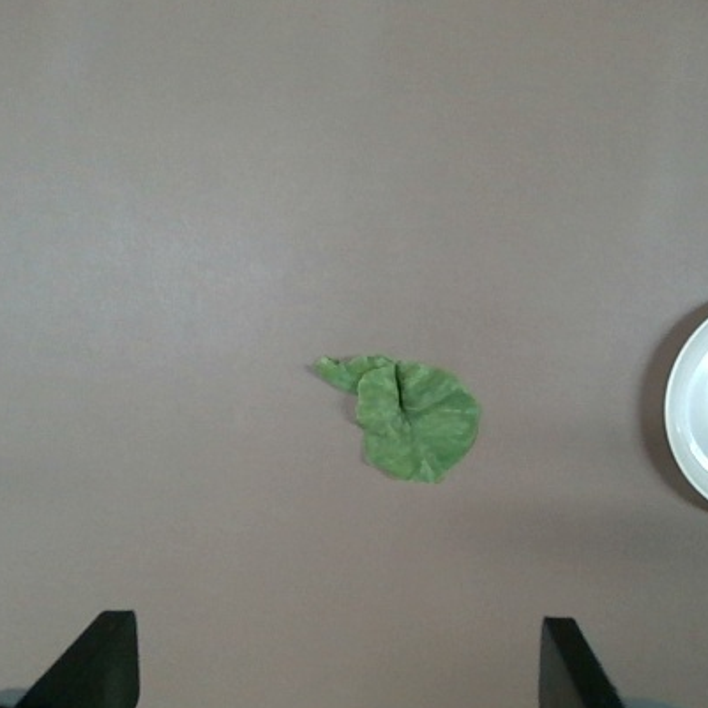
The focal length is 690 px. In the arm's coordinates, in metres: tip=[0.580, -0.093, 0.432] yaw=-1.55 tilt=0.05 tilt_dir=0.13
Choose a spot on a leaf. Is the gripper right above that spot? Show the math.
Leaf: pixel (419, 419)
Going straight down, the gripper lands at: (375, 446)
Offset right in the image ≈ 0.037 m
Offset up in the image ≈ 0.023 m
Image right, in the arm's axes = (cos(yaw), sin(yaw)) = (cos(-1.55), sin(-1.55)) = (0.021, -1.000)
Image up, in the arm's axes = (-sin(yaw), cos(yaw)) = (1.000, 0.021)
Move = offset right × image right + offset up × image up = 0.037 × (0.021, -1.000) + 0.023 × (1.000, 0.021) = (0.024, -0.037) m
Target = tip + move = (0.580, -0.093) + (0.024, -0.037) = (0.604, -0.130) m
Distance to move = √(0.024² + (-0.037)²) = 0.044 m
Lined up (within 0.02 m)? 0.044 ≥ 0.02, so no
